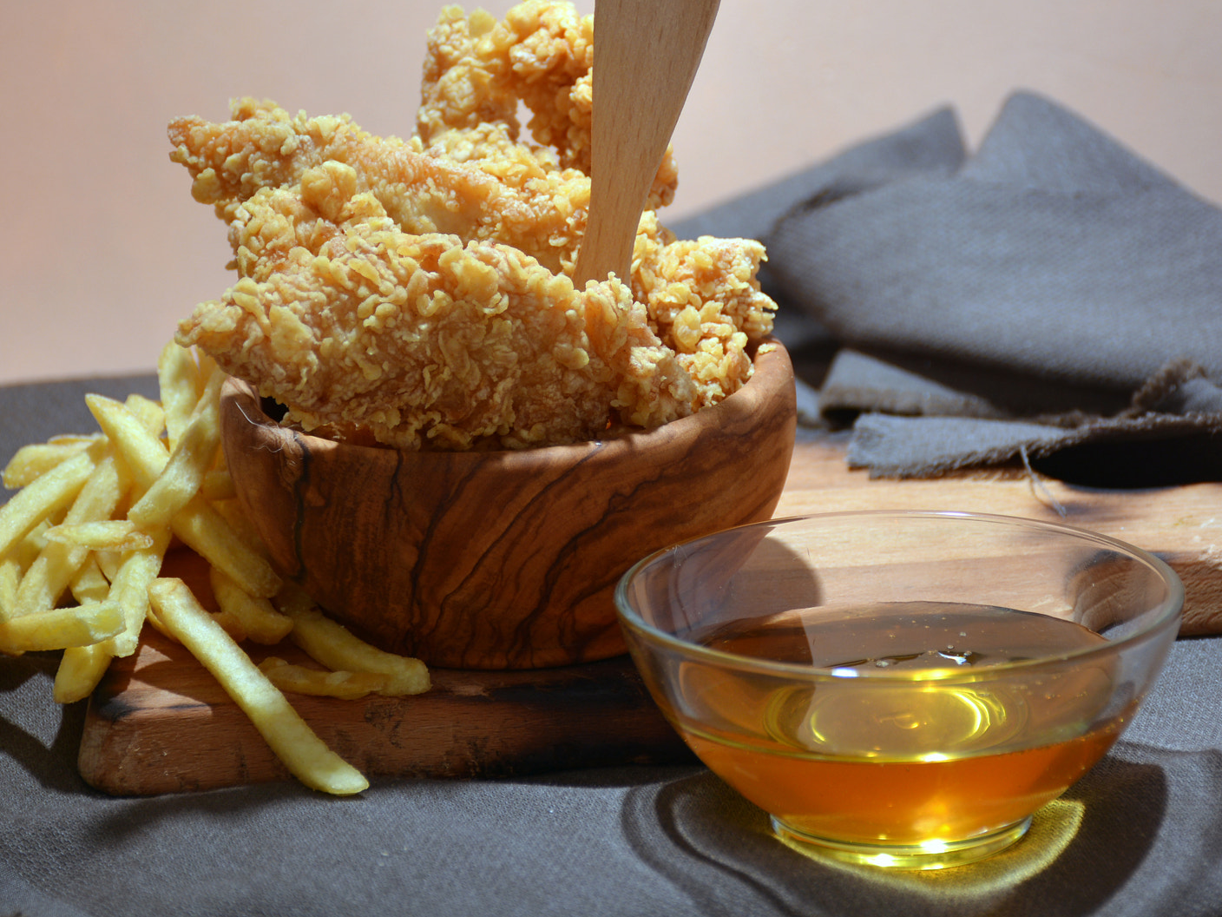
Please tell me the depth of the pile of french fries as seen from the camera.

19.1 inches.

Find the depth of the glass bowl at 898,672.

15.6 inches.

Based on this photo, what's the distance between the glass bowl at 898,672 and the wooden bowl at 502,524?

4.0 inches.

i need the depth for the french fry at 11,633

18.5 inches.

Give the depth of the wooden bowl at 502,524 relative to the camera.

17.9 inches.

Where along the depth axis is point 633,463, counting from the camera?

18.0 inches.

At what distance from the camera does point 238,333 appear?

17.1 inches.

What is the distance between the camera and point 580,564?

18.3 inches.

